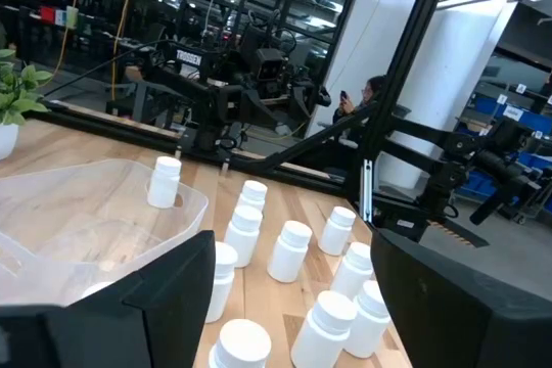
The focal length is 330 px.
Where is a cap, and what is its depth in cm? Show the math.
Pixel: (242, 348)
Opposite edges: (217, 343), (271, 343)
Size in pixels = 271 − 217 = 54 px
Real size ≈ 3.7 cm
Distance from the camera = focal length × real size ÷ size in pixels = 330 × 3.7 ÷ 54 = 22.6 cm
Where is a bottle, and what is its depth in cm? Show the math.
Pixel: (322, 336)
Opposite edges: (303, 324), (344, 342)
Size in pixels = √((344 − 303)² + (342 − 324)²) = 45 px
Real size ≈ 3.7 cm
Distance from the camera = focal length × real size ÷ size in pixels = 330 × 3.7 ÷ 45 = 27.1 cm
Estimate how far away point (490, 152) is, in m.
0.75
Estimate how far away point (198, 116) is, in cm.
71.3
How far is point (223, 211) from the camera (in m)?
0.56
